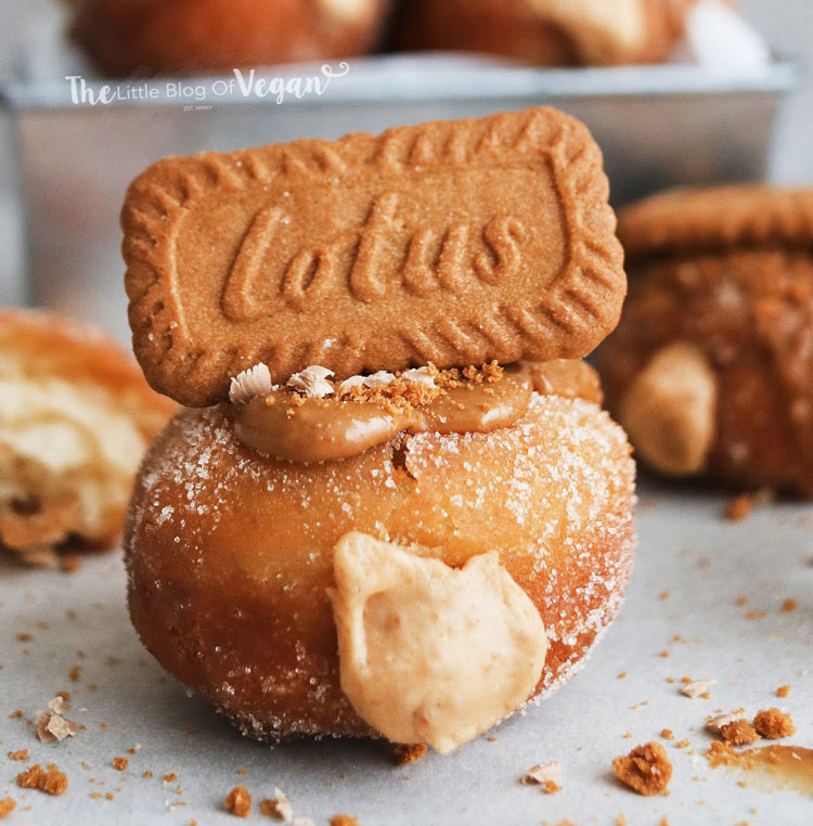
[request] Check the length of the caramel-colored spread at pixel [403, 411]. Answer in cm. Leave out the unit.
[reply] 4.4
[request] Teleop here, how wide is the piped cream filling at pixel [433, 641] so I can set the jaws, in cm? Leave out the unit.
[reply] 2.7
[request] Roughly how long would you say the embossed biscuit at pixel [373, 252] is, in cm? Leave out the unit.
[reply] 6.2
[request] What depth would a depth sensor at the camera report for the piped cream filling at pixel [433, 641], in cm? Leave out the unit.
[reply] 19.8
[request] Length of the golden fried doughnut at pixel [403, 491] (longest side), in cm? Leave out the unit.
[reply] 6.3
